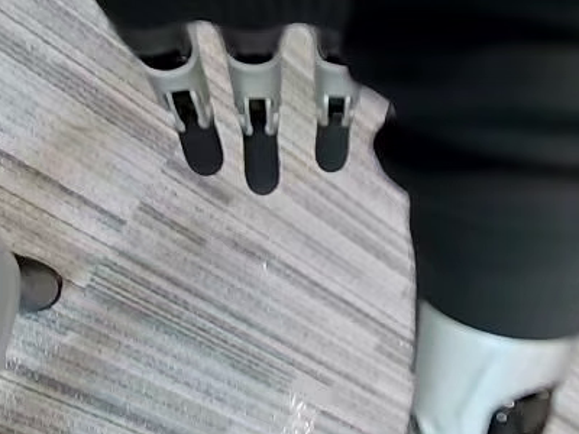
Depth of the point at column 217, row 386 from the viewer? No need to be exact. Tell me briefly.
In this image, the depth of the point at column 217, row 386 is roughly 58 centimeters.
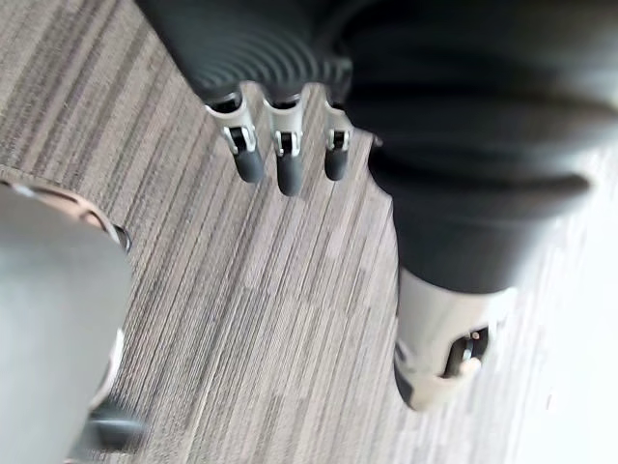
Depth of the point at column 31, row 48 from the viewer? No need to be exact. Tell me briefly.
In this image, the depth of the point at column 31, row 48 is roughly 43 centimeters.
